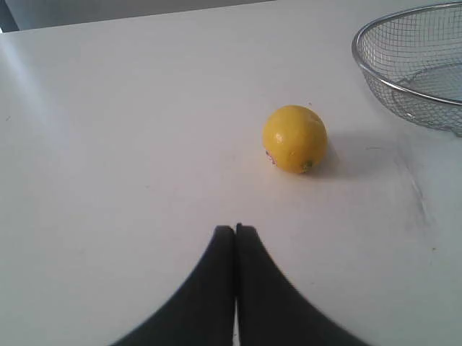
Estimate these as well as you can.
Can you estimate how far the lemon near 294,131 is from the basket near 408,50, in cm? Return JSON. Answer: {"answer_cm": 24.9}
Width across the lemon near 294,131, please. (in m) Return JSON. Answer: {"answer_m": 0.053}
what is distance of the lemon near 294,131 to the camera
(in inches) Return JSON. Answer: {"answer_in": 11.5}
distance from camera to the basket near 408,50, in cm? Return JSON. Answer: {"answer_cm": 44.0}
